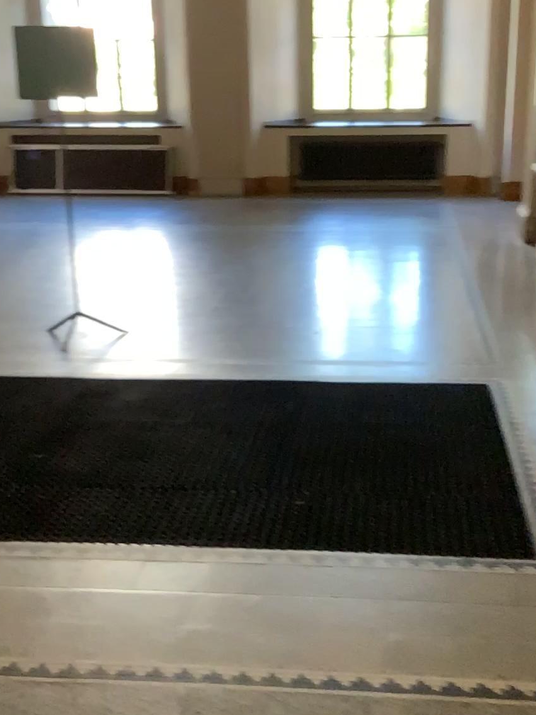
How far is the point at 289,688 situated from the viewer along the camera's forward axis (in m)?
2.62

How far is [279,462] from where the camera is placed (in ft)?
13.5

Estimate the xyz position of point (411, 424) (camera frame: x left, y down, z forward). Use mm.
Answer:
(-646, 301, 4523)

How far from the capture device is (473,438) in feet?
14.3

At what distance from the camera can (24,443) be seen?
437cm

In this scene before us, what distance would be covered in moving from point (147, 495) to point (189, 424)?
0.76 meters

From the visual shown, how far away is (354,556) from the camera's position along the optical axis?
3323 mm

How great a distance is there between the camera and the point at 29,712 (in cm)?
255

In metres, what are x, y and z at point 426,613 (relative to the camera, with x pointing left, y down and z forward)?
(-0.47, 0.76, 2.96)

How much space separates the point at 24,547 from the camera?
3449 mm

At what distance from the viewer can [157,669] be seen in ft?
8.88

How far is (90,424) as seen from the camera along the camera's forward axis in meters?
4.58

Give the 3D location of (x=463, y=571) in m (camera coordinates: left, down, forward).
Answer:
(-0.63, 0.68, 3.21)
